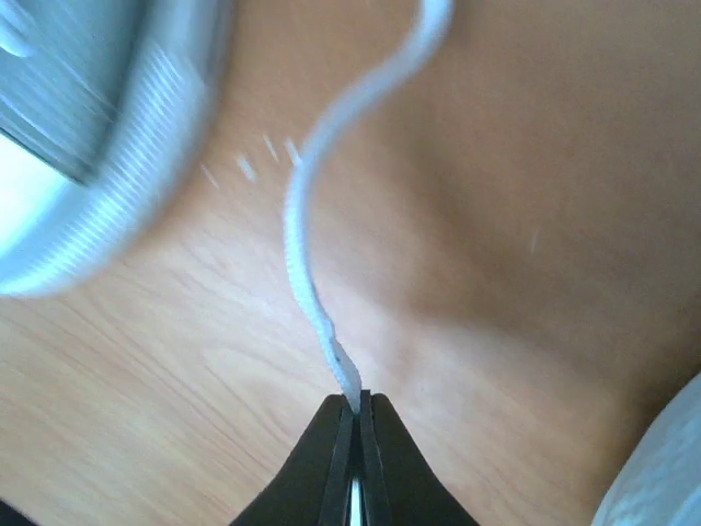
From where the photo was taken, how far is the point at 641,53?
94 millimetres

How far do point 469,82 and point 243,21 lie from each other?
62 millimetres

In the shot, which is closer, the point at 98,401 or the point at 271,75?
the point at 271,75

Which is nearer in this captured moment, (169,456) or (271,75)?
(271,75)

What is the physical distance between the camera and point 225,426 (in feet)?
0.499

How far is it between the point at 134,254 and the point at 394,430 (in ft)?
0.364

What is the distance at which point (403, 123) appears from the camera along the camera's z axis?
11.0 centimetres

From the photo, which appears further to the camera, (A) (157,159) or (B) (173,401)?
(B) (173,401)

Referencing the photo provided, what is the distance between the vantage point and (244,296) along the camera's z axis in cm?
13.6

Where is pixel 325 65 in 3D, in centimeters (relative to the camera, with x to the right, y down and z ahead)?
(-0.7, -5.1, 11.2)

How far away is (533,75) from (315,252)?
7.2 centimetres

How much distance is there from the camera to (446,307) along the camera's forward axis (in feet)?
0.393

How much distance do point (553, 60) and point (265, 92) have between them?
0.073 meters

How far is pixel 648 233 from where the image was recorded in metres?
0.102

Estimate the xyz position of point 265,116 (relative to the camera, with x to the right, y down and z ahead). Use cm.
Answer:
(-2.4, -4.1, 11.9)

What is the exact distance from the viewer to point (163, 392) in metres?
0.155

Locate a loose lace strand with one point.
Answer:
[305,252]

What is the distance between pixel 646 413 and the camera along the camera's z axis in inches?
4.43
